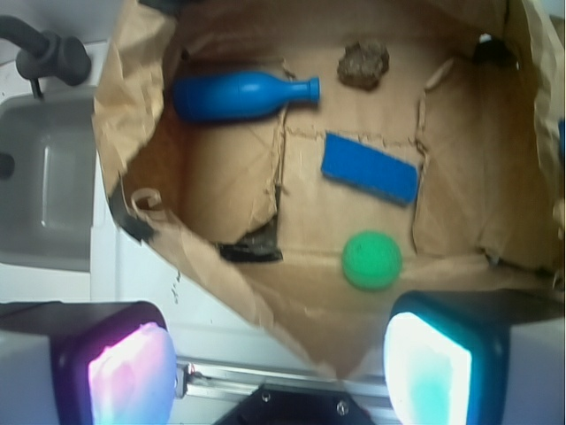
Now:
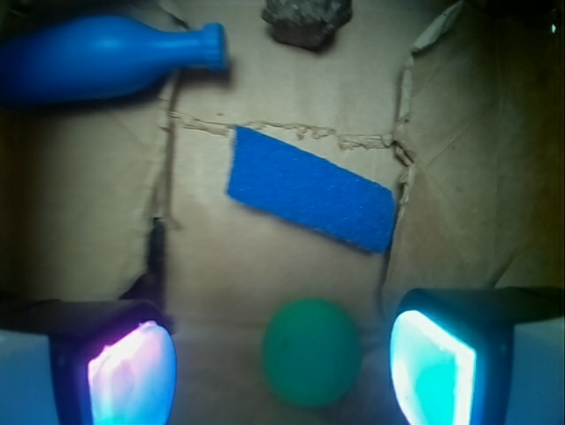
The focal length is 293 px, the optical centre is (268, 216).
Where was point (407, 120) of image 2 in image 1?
[423, 128]
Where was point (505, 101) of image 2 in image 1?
[486, 115]
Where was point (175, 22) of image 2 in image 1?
[286, 74]
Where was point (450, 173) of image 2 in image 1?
[452, 160]
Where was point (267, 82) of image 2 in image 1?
[339, 108]
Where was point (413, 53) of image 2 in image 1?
[425, 90]
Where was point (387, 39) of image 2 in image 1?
[411, 82]
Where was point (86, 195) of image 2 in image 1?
[230, 174]
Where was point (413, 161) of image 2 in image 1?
[428, 152]
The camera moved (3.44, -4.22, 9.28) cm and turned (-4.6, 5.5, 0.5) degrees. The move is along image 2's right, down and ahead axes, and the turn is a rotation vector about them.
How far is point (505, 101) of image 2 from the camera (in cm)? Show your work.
Same point in image 1: (486, 115)
Lens distortion: too large to triangulate
Depth by eye ≈ 12.7 cm
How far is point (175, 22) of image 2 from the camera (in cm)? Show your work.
Same point in image 1: (286, 74)
Lens distortion: too large to triangulate
Depth by eye ≈ 12.7 cm
